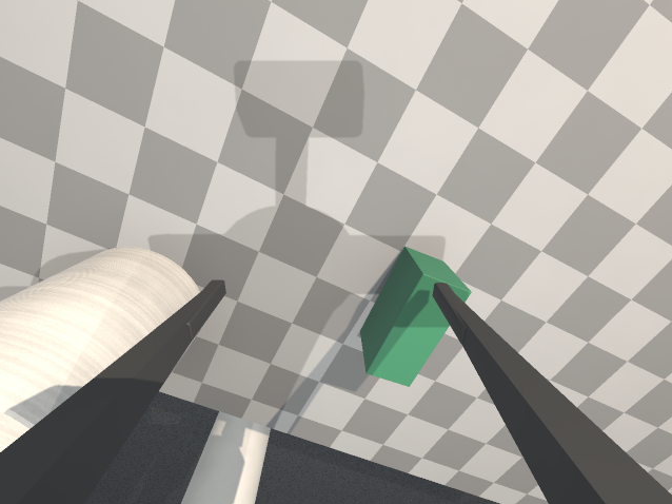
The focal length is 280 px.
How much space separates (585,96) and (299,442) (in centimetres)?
159.7

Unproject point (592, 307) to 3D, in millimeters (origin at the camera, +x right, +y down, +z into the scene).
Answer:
(193, 42, 214)

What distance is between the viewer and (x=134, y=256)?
18.1 cm

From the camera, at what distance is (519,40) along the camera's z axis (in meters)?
0.152

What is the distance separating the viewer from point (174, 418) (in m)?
1.297

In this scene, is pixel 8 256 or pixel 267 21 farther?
pixel 8 256

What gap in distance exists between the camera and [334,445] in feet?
0.874

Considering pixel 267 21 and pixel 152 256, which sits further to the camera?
pixel 152 256

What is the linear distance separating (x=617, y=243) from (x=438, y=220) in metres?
0.126

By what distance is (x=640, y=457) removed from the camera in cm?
27.7

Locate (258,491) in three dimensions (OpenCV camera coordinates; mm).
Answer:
(-407, 1265, 1502)

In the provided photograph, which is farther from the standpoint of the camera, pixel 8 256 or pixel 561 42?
pixel 8 256

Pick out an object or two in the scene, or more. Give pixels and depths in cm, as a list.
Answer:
- block (408, 317): 16.4 cm
- mug (79, 329): 12.5 cm

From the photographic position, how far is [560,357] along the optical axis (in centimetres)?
23.1

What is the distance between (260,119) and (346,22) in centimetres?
6.7

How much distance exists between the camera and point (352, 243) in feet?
0.633

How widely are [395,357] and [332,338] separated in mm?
62

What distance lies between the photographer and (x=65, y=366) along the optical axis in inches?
4.42
